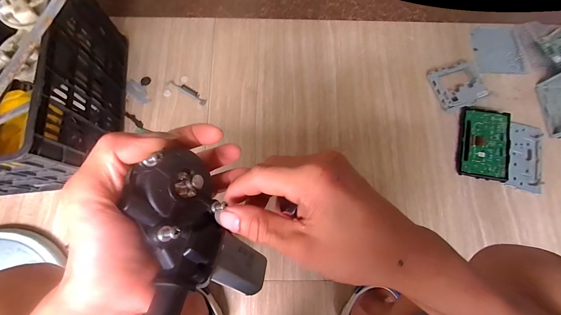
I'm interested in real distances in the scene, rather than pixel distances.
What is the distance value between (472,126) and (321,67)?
0.453 m

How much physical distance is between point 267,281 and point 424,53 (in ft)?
2.667

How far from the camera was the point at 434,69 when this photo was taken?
2.592 ft

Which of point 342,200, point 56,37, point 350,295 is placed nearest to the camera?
point 342,200

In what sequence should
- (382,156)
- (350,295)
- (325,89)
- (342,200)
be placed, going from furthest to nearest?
(325,89), (382,156), (350,295), (342,200)

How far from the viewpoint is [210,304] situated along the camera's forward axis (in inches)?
23.01

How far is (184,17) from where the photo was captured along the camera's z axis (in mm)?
872

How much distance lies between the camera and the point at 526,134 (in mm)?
709

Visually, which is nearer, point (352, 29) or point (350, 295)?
point (350, 295)

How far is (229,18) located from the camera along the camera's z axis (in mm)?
873

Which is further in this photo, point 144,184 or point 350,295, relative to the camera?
point 350,295

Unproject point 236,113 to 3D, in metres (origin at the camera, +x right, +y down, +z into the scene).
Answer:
(-0.128, -0.129, 0.772)

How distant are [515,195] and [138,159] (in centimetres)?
89.9

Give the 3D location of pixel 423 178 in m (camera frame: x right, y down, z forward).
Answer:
(0.389, 0.057, 0.716)

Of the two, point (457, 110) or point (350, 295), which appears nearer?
point (350, 295)

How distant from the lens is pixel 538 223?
687mm

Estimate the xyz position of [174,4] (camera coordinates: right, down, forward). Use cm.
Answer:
(-35.4, -51.3, 87.8)

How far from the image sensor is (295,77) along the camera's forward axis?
80.3cm

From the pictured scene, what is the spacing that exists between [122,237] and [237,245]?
0.087 meters

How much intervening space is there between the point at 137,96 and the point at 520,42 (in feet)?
3.800

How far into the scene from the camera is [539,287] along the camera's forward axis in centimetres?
24.0

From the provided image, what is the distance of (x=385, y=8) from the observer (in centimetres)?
85.2

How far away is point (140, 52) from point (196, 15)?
216 mm
